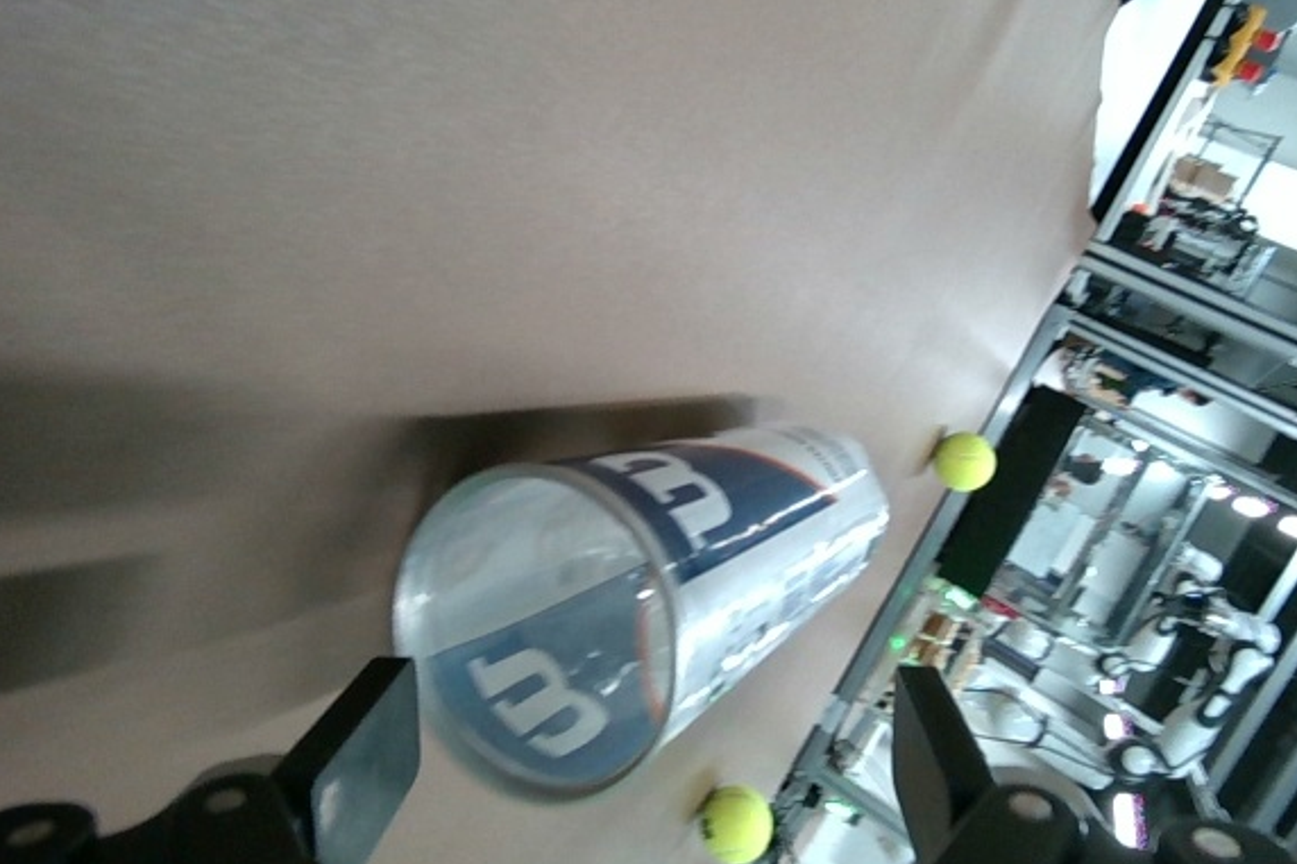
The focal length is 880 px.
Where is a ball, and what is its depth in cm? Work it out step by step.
Position in the image: (738, 828)
Endpoints: (701, 825), (772, 825)
Span in pixels = 772 - 701 = 71 px
Actual span ≈ 6.6 cm
Depth = focal length * actual span / span in pixels = 880 * 6.6 / 71 = 81.8 cm
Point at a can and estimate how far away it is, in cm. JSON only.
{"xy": [581, 602], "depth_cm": 21.6}
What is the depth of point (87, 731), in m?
0.147
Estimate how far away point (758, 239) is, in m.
0.293
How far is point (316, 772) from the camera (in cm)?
11.6
